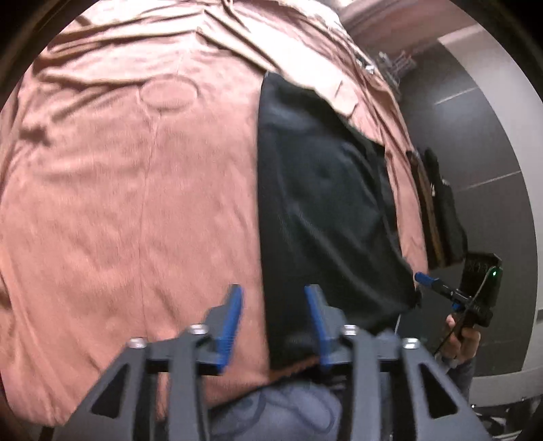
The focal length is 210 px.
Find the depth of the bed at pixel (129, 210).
Around 11.1 centimeters

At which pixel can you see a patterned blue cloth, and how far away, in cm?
I'd need a view that shows the patterned blue cloth, and this one doesn't.

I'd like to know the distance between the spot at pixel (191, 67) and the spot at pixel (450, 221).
Around 64.1 centimeters

